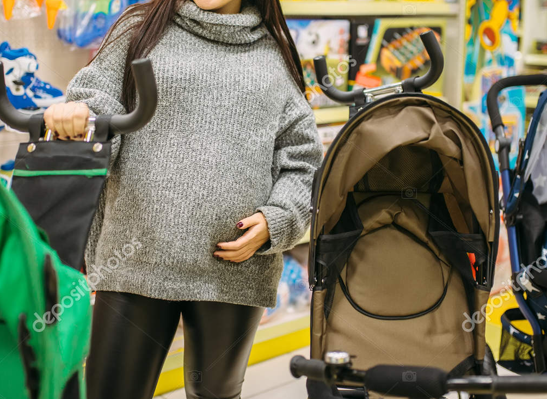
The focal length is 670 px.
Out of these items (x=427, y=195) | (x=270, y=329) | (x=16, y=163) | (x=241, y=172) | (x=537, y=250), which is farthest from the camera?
(x=270, y=329)

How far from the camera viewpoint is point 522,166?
6.60 ft

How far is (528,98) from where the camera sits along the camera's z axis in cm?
349

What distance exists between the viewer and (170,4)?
152cm

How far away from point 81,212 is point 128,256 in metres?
0.32

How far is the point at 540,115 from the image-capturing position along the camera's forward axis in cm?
201

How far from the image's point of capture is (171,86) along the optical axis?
146 centimetres

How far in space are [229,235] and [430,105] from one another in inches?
22.0

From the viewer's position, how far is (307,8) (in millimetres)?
2817

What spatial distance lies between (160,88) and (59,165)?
344mm

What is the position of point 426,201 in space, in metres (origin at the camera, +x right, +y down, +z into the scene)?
(0.40, 0.01, 1.77)

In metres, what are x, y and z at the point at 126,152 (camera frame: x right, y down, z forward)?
(-0.33, -0.10, 1.48)

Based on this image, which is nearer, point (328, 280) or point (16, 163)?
point (16, 163)

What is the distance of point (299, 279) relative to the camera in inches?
121

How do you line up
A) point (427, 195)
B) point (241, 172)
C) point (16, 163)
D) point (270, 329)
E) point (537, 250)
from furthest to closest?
point (270, 329), point (537, 250), point (427, 195), point (241, 172), point (16, 163)

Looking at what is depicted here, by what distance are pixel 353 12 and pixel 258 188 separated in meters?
1.70

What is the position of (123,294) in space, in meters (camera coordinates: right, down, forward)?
(-0.33, 0.21, 1.49)

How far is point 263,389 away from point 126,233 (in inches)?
57.7

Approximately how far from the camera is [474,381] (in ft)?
4.11

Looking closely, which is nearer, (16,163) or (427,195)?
(16,163)

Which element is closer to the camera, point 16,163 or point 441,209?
point 16,163

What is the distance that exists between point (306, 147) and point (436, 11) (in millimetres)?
1918

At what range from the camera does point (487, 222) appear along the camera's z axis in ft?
5.20
